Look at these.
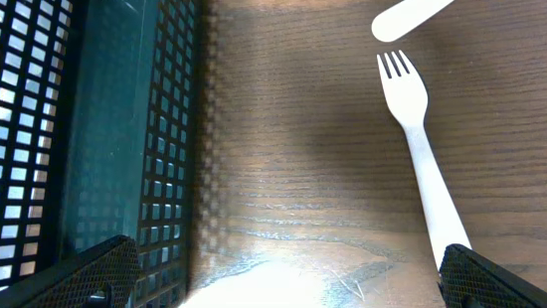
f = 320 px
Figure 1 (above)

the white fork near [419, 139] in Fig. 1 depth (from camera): 21 cm
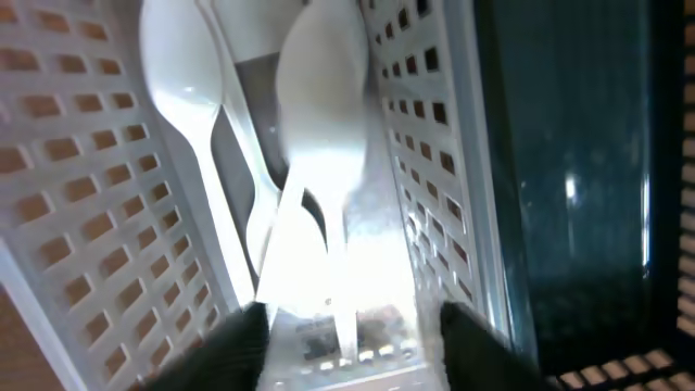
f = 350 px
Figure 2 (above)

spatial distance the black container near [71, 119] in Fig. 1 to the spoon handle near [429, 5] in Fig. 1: 28 cm
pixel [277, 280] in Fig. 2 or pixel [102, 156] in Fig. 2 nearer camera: pixel [102, 156] in Fig. 2
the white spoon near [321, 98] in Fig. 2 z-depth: 16 cm
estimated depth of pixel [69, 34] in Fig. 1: 25 cm
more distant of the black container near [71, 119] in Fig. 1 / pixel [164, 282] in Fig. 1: the black container near [71, 119] in Fig. 1
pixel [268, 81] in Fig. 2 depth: 16 cm
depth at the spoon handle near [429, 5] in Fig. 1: 22 cm
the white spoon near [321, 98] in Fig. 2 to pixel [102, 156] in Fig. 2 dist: 9 cm
